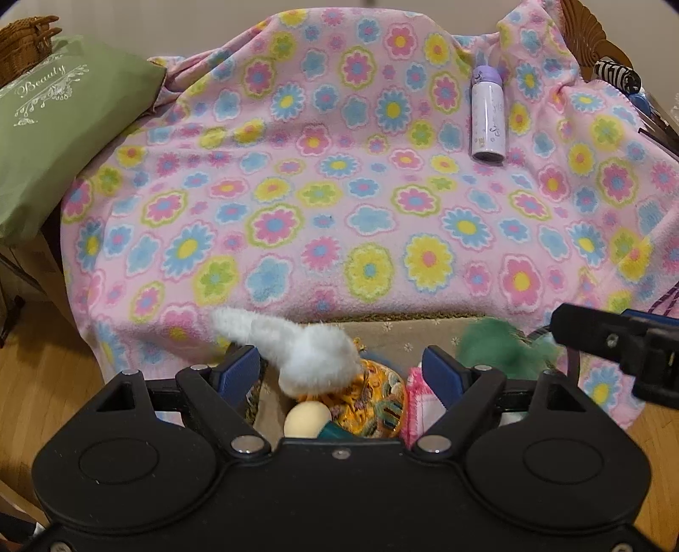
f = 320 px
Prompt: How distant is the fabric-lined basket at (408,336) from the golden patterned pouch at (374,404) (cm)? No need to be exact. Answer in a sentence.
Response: The distance of the golden patterned pouch at (374,404) from the fabric-lined basket at (408,336) is about 10 cm.

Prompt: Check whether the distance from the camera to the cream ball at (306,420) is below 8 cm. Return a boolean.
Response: False

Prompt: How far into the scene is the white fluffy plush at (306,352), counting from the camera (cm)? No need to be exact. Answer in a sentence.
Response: In camera coordinates, the white fluffy plush at (306,352) has a depth of 20 cm.

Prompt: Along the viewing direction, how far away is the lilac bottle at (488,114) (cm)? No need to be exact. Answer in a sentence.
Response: The range from the camera to the lilac bottle at (488,114) is 46 cm.

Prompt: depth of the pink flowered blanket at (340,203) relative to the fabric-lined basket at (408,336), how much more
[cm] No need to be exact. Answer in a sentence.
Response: How much farther the pink flowered blanket at (340,203) is than the fabric-lined basket at (408,336) from the camera: 10 cm.

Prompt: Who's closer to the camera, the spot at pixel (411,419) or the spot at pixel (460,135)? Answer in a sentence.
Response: In this photo, of the spot at pixel (411,419) and the spot at pixel (460,135), the one closer to the camera is the spot at pixel (411,419).

